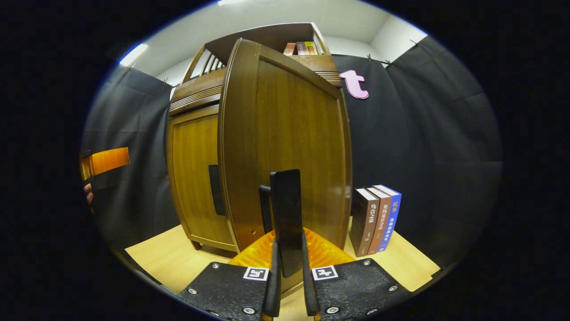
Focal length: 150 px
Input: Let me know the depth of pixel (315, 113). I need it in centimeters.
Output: 23.8 cm.
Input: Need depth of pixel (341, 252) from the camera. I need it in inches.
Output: 3.4 in.
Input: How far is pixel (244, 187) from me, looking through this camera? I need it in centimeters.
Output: 13.7 cm.
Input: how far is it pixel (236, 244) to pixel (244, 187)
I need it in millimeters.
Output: 75 mm.
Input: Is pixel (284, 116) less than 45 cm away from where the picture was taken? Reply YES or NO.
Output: YES.
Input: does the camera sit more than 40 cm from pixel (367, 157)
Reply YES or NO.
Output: YES.
